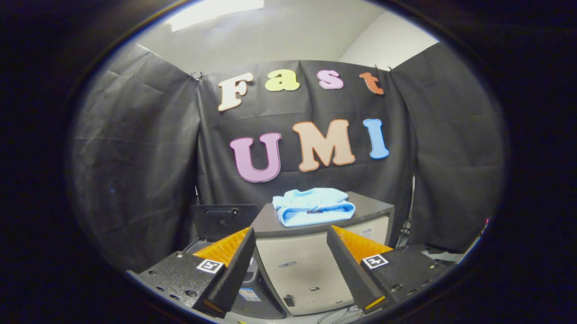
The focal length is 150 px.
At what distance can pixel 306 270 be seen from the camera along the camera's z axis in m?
0.316

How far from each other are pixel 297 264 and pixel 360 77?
1.360 metres

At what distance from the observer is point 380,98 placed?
87.1cm

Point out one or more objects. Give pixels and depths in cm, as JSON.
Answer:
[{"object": "folded light-blue garment", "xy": [314, 205], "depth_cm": 36.7}, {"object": "dark raised lid", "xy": [224, 220], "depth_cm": 61.6}]

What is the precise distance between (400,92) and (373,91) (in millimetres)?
347

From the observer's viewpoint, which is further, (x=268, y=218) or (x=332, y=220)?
(x=268, y=218)

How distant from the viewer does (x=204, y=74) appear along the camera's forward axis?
2.852ft

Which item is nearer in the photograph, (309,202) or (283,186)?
(309,202)

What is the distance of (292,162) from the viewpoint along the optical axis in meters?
0.845

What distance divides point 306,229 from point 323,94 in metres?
0.918

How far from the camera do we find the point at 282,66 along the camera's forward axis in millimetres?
847

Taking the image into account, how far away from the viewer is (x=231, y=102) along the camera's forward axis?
84.1 cm

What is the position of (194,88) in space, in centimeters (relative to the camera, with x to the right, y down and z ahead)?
(-77.6, -72.4, 81.2)

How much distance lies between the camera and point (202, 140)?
825 millimetres

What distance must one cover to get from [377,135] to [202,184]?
1209 millimetres

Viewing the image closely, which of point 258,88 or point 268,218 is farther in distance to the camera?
point 258,88

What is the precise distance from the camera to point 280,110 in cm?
83.6

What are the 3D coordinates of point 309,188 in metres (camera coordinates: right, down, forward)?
(0.103, 0.141, 0.858)
